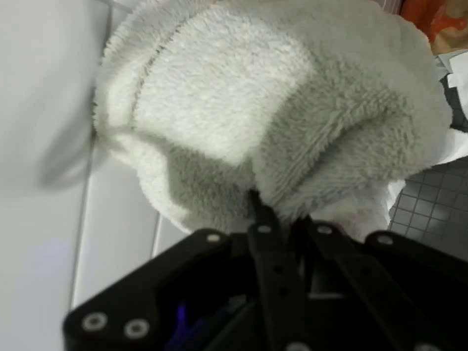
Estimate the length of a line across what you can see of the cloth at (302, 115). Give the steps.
True span: about 16.0 cm
Edge pixels: (94, 115), (450, 115)
Span in pixels = 450 - 94 = 356 px
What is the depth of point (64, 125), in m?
0.178
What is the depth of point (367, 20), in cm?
15.4
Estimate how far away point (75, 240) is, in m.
0.206
